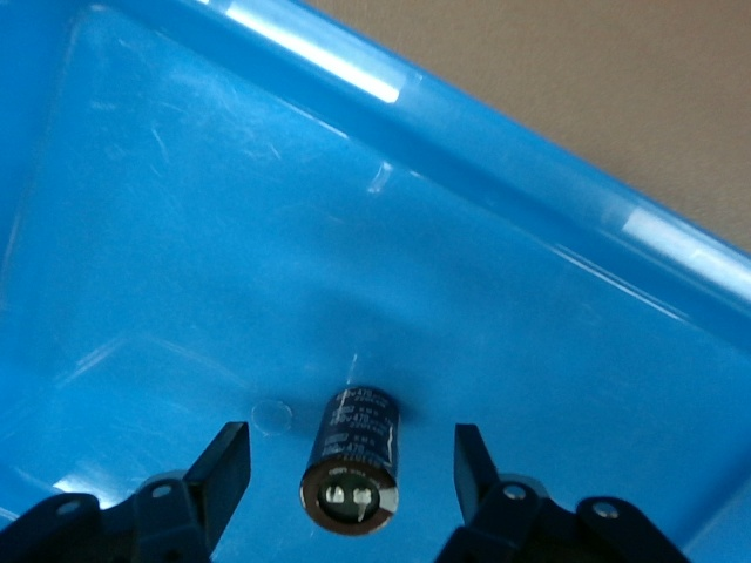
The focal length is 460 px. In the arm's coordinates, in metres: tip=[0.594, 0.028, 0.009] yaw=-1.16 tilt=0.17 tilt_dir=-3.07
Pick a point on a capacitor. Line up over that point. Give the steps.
Capacitor: pixel (352, 460)
Going straight down, the gripper lands at: (350, 458)
Error right in the picture ≈ 0.004 m
Error up in the picture ≈ 0.018 m
Picture right, in the arm's axes = (cos(yaw), sin(yaw)) = (cos(-1.16), sin(-1.16)) = (0.399, -0.917)
Picture up, in the arm's axes = (-sin(yaw), cos(yaw)) = (0.917, 0.399)
Move = error right · picture right + error up · picture up = 0.004 · (0.399, -0.917) + 0.018 · (0.917, 0.399) = (0.018, 0.004) m
Goal = tip + move = (0.594, 0.028) + (0.018, 0.004) = (0.612, 0.032) m
Length of the move = √(0.018² + 0.004²) = 0.018 m
Lined up before moving (within 0.02 m)? 0.018 < 0.02, so yes
